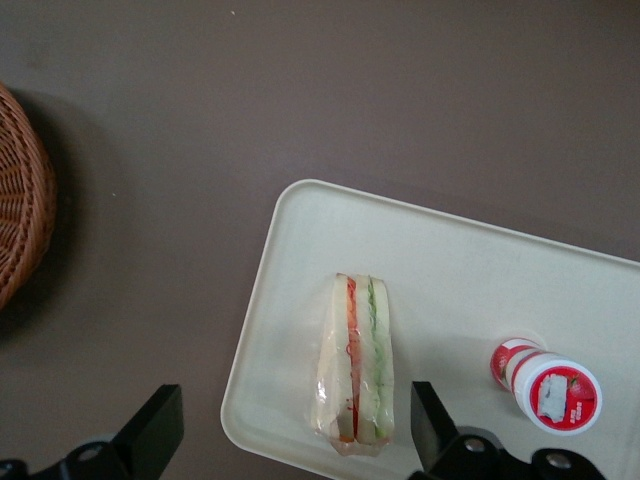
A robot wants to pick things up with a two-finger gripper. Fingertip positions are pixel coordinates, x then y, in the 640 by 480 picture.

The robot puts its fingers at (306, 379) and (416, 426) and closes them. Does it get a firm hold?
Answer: Yes

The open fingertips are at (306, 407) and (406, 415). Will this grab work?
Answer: Yes

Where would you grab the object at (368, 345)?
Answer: [[313, 398], [403, 407]]

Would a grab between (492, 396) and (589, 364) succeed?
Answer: Yes

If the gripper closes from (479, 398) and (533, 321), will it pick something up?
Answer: No

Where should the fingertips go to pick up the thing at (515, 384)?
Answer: [[514, 424], [570, 345]]

